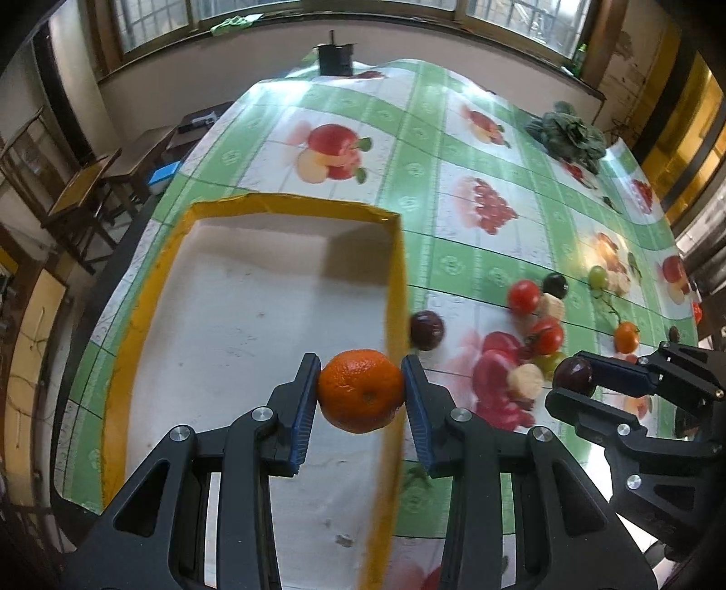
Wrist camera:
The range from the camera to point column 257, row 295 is 21.1 cm.
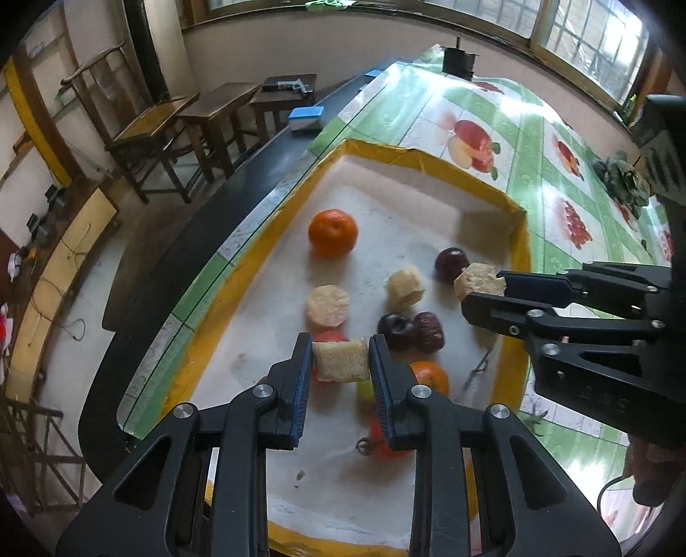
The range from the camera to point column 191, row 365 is 13.7 cm.
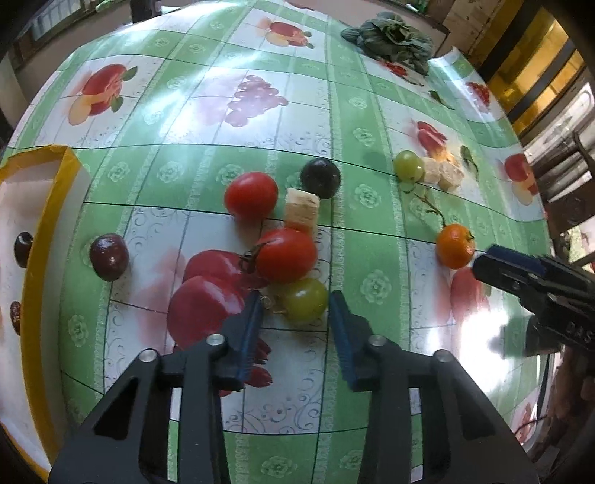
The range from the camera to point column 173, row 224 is 13.6 cm.
